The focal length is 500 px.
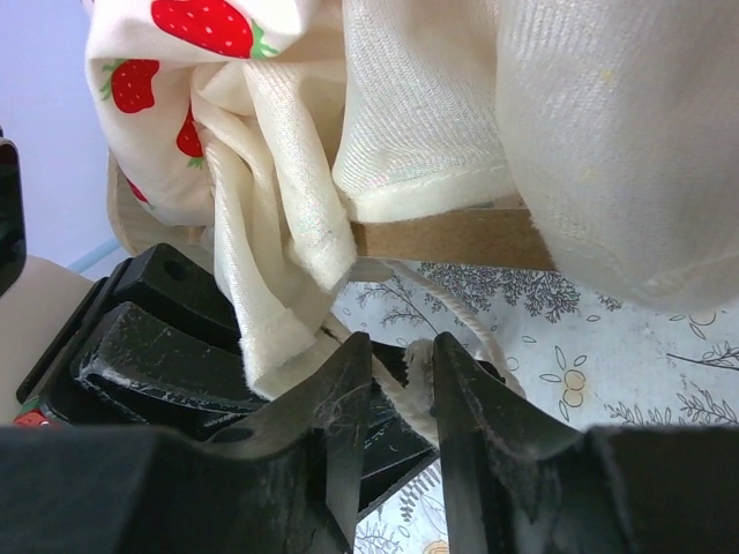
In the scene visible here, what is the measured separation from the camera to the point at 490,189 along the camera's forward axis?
0.349 feet

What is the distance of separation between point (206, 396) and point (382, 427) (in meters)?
0.054

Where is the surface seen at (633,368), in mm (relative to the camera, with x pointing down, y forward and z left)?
(37, 193, -106)

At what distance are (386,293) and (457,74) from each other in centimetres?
21.7

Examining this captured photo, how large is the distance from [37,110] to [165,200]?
0.551m

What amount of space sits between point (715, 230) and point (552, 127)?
0.025 metres

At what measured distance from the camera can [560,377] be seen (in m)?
0.217

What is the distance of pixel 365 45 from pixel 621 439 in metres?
0.075

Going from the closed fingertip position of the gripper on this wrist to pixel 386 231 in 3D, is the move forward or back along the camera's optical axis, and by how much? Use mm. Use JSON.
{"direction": "back", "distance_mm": 23}

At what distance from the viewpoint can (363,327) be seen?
314 millimetres

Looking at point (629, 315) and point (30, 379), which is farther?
point (629, 315)

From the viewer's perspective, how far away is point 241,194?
0.469 ft

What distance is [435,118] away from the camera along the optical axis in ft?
0.303

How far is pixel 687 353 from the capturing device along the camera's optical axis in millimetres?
179

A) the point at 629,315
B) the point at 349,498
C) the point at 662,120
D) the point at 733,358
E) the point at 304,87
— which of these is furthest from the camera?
the point at 629,315

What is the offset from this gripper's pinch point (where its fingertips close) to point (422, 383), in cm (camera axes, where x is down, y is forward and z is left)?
(1.3, 0.3, -0.6)

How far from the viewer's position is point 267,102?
0.120 m

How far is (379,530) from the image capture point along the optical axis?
0.982 ft

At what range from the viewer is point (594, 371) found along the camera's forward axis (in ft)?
0.674

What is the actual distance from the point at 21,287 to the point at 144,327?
4.2cm

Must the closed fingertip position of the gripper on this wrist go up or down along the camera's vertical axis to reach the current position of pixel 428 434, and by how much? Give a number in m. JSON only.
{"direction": "down", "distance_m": 0.028}

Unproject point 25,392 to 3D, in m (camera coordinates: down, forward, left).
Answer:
(0.029, 0.128, 0.084)

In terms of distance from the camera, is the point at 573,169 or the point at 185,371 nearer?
the point at 573,169

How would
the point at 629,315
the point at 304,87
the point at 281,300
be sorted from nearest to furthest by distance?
the point at 304,87 < the point at 281,300 < the point at 629,315

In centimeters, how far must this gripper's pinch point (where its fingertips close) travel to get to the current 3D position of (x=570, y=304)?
10.3

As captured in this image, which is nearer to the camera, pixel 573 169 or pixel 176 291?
pixel 573 169

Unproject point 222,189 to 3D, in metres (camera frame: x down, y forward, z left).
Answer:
(-0.024, 0.139, 0.040)
